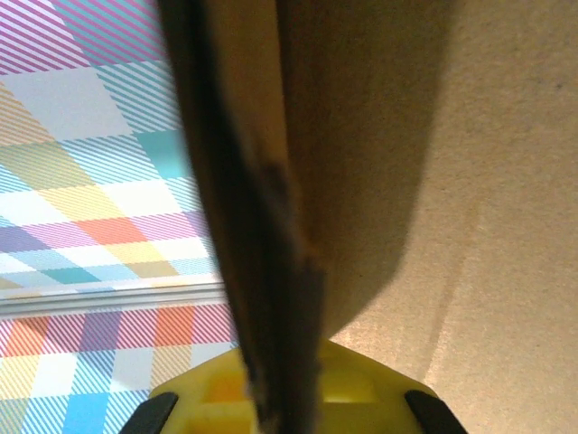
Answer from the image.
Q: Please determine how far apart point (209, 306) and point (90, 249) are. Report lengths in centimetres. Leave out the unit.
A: 30.0
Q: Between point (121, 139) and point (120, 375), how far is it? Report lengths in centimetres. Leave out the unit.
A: 59.6
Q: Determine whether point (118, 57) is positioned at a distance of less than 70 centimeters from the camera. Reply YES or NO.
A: YES
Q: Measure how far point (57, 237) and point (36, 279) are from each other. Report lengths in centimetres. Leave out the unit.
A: 23.2
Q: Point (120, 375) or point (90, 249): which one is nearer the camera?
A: point (90, 249)
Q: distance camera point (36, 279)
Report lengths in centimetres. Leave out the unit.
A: 74.1
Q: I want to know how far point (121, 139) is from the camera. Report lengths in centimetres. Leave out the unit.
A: 39.6
